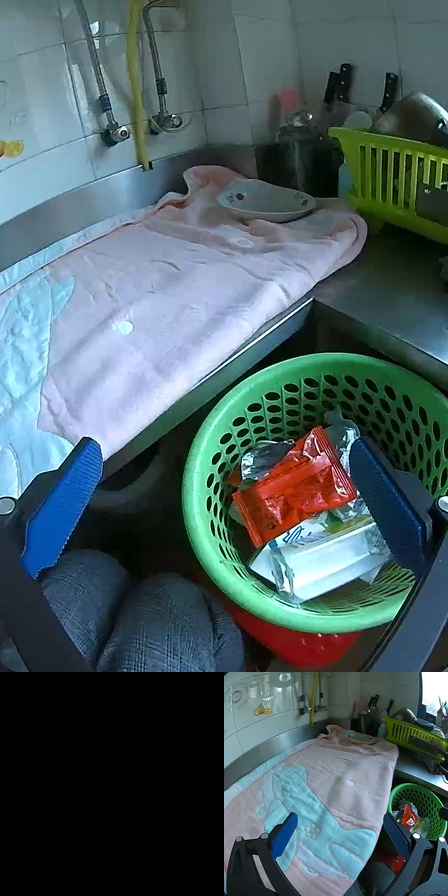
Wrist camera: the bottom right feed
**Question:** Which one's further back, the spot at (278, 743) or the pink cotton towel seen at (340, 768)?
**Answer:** It's the spot at (278, 743).

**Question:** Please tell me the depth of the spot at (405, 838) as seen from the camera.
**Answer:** It's roughly 6.1 centimetres from the lens.

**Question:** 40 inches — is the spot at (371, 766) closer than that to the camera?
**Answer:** yes

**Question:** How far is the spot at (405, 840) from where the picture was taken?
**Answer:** Around 5.9 centimetres.

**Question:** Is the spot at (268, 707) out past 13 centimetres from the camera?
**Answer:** yes

